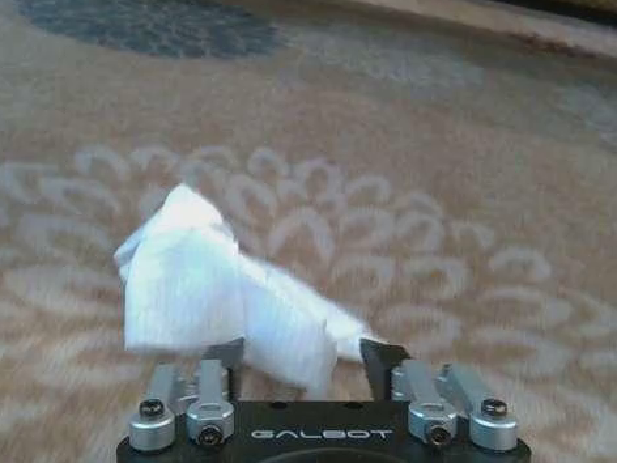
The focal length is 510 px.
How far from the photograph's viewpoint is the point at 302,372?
0.216 metres

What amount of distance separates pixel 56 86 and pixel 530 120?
0.545m

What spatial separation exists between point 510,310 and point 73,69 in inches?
17.98

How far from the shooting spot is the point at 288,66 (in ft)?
2.136

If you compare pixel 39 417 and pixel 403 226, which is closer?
pixel 39 417

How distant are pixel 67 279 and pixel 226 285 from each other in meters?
0.092

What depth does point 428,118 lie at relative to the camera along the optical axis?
58.9cm

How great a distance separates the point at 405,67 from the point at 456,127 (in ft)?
0.699

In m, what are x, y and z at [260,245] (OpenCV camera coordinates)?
(-0.030, 0.009, 0.321)

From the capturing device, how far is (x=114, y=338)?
23.6 centimetres

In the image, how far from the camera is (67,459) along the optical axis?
0.602 ft

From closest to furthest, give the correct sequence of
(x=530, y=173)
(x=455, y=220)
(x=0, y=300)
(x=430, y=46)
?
(x=0, y=300) < (x=455, y=220) < (x=530, y=173) < (x=430, y=46)

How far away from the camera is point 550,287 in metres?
0.350

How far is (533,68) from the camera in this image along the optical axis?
3.025ft

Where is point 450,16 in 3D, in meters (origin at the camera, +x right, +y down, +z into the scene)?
(0.333, -0.508, 1.230)

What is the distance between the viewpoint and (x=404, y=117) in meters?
0.573

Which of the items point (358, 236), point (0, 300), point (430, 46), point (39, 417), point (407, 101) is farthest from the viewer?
point (430, 46)

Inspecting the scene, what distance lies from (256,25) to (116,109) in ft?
1.392

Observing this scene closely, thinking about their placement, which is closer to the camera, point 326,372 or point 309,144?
point 326,372

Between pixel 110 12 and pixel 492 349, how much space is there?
2.226 ft

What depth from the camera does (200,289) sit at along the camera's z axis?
0.234 m

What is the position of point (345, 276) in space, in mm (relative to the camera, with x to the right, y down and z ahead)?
(22, 28, 313)

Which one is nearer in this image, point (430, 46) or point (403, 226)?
point (403, 226)
